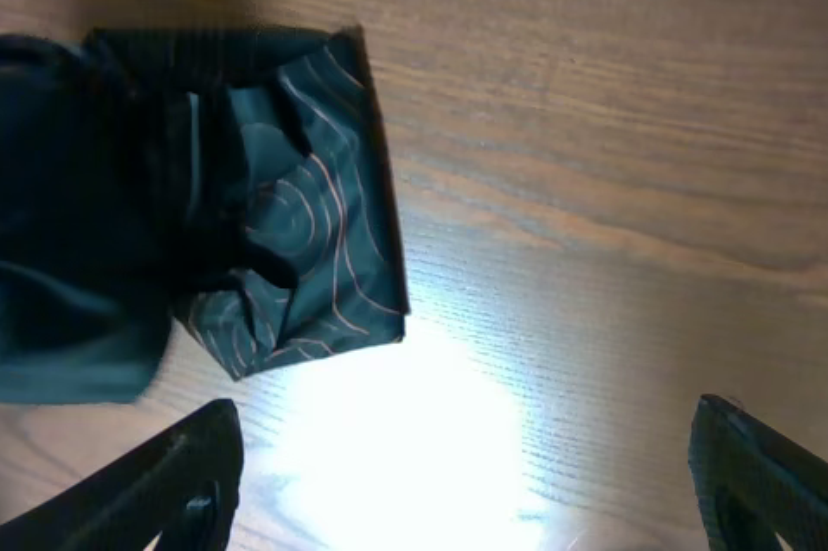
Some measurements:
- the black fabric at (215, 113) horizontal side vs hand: left
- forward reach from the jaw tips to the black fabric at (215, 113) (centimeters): 27.3
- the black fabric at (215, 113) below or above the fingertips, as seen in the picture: above
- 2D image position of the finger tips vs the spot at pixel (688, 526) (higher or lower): higher
